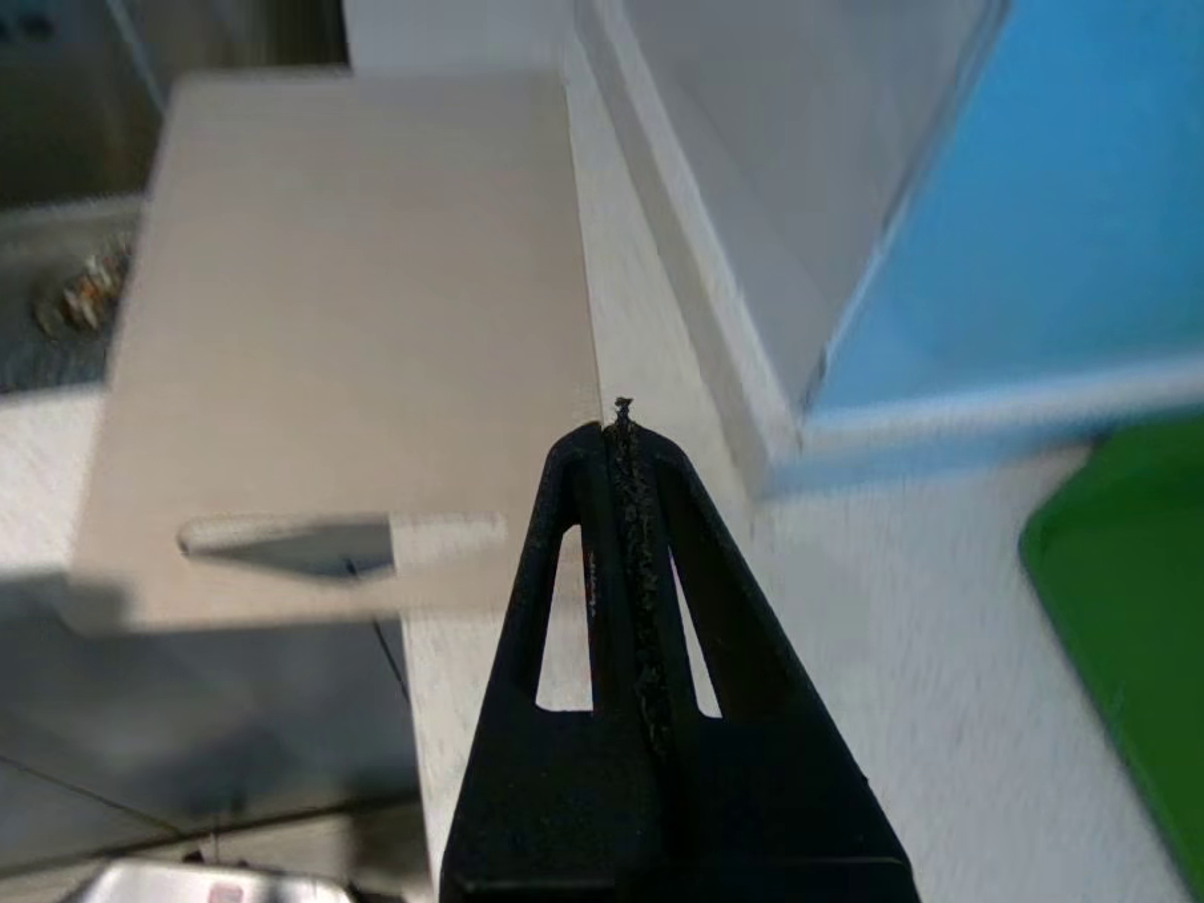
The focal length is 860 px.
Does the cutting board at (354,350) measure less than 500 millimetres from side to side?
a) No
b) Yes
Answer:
b
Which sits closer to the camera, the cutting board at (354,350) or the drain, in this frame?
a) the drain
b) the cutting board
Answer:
b
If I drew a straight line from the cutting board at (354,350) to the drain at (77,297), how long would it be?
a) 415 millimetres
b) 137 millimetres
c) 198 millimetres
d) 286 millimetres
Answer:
a
